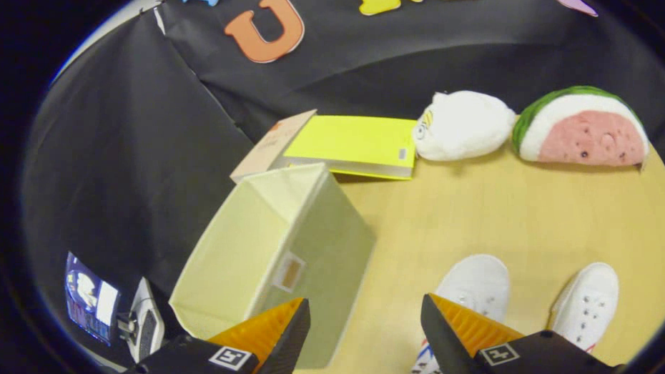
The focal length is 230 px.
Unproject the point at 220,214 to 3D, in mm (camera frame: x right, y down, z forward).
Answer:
(-180, 45, 335)

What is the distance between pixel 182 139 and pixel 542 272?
115.9cm

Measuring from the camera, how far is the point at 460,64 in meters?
0.430

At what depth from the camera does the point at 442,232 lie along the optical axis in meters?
0.298

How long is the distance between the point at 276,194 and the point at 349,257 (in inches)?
6.65

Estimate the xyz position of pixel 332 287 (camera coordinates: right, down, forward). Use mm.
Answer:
(-3, 129, 239)

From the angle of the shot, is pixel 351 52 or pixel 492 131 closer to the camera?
pixel 492 131

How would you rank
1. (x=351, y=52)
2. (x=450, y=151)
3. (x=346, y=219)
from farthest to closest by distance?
(x=351, y=52) → (x=450, y=151) → (x=346, y=219)

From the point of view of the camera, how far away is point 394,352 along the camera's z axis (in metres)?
0.195

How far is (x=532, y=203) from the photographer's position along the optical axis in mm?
247

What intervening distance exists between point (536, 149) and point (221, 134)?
3.513ft

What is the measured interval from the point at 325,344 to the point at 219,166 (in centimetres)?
93.3

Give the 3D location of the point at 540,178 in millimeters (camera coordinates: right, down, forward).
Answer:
(340, -27, 264)

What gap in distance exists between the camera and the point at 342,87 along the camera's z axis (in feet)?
2.120

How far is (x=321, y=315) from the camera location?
0.713ft

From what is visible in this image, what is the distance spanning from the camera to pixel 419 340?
0.194 meters

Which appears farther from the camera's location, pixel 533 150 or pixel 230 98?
pixel 230 98

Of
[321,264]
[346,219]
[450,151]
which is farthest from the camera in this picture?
[450,151]

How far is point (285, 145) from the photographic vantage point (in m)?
0.520

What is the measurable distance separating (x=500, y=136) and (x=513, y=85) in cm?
29.5

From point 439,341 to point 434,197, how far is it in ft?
1.001

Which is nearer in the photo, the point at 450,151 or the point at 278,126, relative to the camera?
the point at 450,151

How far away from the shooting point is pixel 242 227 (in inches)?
14.21
